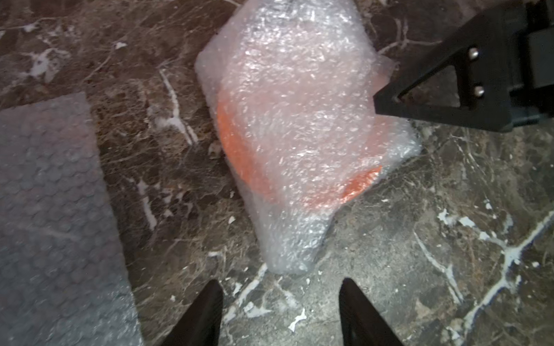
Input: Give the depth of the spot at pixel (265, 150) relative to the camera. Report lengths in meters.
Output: Around 0.171 meters.
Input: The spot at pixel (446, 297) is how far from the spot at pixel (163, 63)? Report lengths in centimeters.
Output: approx 32.3 centimeters
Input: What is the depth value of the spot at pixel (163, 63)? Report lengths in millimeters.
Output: 208 millimeters.
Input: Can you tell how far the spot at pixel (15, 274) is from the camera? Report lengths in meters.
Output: 0.182 meters, roughly.
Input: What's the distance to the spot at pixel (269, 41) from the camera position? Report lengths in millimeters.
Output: I'd estimate 171 millimeters.
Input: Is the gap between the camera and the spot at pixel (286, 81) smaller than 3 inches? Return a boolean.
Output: False
